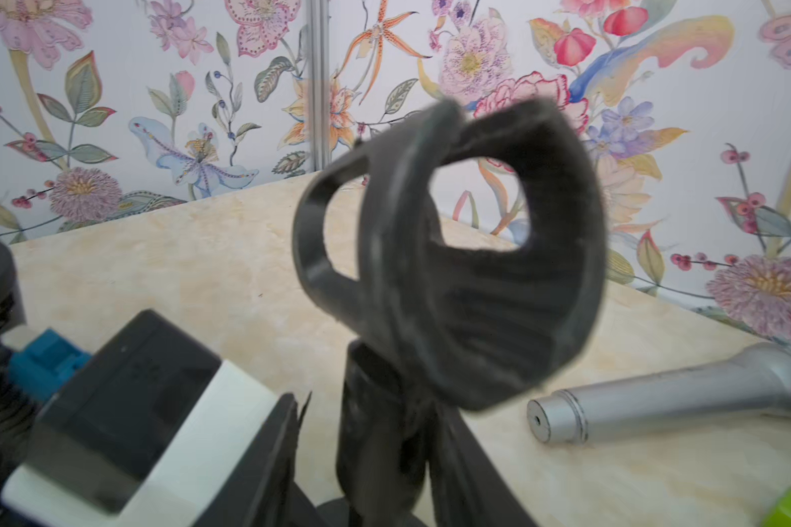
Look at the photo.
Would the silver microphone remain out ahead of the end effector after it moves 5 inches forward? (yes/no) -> no
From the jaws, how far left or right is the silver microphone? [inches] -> 7.6 inches to the right
